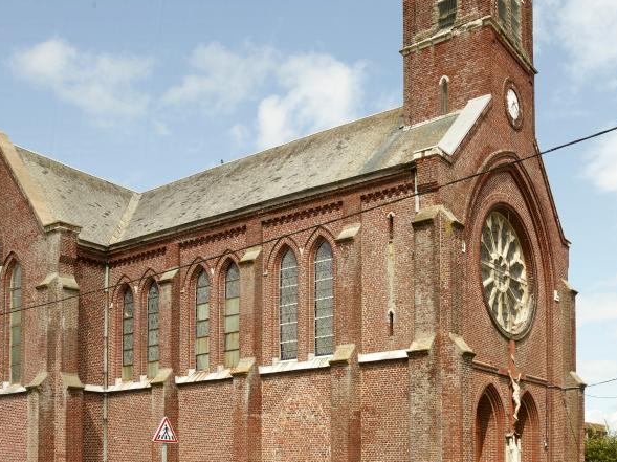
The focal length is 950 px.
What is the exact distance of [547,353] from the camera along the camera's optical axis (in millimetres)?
31550

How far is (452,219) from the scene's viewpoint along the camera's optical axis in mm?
25486

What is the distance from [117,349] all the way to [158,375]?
3062mm

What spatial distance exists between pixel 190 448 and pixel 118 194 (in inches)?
525

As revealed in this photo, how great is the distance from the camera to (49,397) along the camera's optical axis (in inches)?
1280

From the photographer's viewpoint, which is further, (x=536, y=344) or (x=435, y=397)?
(x=536, y=344)

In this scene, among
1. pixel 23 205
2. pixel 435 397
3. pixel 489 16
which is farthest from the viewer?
pixel 23 205

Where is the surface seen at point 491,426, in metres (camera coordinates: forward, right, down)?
(28.00, 5.41, 5.78)

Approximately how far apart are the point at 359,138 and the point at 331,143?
1456 mm

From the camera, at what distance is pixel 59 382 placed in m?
32.7

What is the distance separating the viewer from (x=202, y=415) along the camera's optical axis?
31.0 metres

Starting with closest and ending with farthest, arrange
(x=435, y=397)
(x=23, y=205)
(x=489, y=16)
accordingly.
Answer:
1. (x=435, y=397)
2. (x=489, y=16)
3. (x=23, y=205)

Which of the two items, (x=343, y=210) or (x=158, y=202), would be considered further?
(x=158, y=202)

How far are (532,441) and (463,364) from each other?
288 inches

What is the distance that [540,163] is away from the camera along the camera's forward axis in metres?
32.4

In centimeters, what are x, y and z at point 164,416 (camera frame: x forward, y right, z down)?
(3181, -473, 612)

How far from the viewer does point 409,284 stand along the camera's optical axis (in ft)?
85.3

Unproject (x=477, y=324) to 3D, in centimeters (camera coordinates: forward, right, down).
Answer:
(2688, 479, 264)

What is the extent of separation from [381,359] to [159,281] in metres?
10.6

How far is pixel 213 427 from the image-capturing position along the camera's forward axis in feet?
100

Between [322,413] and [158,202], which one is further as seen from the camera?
[158,202]

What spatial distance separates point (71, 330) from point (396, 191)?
1328 centimetres

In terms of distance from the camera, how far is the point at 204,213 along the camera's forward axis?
3405 centimetres
